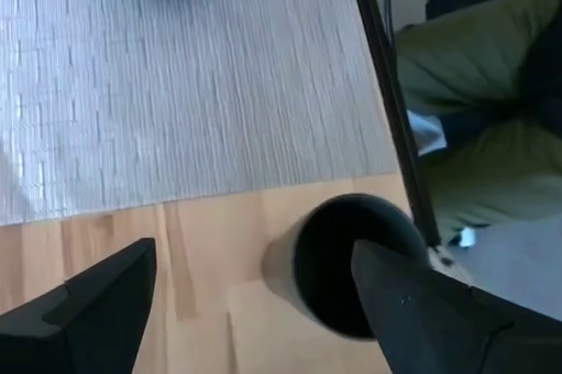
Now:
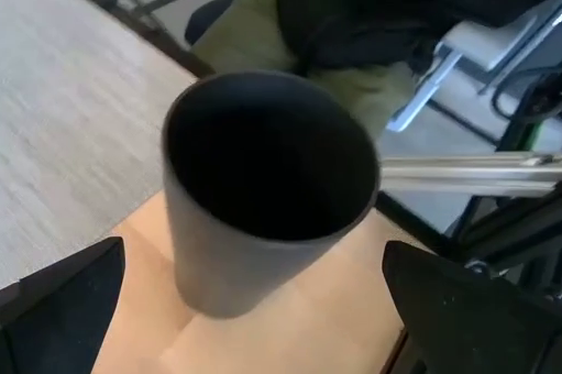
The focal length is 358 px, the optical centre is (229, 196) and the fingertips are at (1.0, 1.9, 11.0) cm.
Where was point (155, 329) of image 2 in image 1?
[234, 270]
